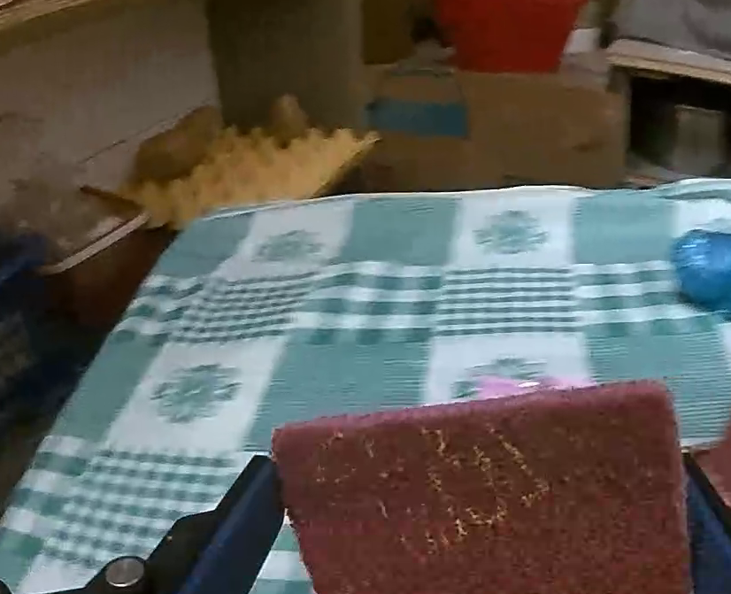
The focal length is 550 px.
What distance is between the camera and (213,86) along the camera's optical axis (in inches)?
32.86

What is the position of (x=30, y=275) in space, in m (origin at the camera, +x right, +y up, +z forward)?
(-0.261, 0.019, 0.364)

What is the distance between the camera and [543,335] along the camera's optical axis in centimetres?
27.7

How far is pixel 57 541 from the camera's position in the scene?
201mm

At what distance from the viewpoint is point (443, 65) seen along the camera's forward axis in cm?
72.5

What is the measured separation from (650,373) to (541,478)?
0.637 ft

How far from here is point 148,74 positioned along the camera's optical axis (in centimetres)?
70.5

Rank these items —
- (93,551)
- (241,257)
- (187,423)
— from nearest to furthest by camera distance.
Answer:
(93,551) < (187,423) < (241,257)

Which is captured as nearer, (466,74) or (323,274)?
(323,274)

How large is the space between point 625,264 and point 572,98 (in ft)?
1.27

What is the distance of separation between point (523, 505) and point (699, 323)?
0.795ft

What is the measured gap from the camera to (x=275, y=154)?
72.6cm

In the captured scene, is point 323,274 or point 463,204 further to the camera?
point 463,204

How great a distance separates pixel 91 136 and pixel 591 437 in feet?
2.39

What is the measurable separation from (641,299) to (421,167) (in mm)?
524

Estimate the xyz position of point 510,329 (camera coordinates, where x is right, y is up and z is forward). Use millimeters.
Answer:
(77, -17, 286)

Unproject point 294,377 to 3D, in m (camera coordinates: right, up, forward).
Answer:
(-0.037, -0.041, 0.277)

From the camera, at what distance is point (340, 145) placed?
73.2 cm

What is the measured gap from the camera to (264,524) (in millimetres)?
101

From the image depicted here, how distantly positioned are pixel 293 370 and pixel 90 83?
0.57 metres

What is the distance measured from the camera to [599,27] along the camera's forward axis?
863 mm

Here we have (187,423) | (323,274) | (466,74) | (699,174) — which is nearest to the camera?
(187,423)

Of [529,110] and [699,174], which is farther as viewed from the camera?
[699,174]
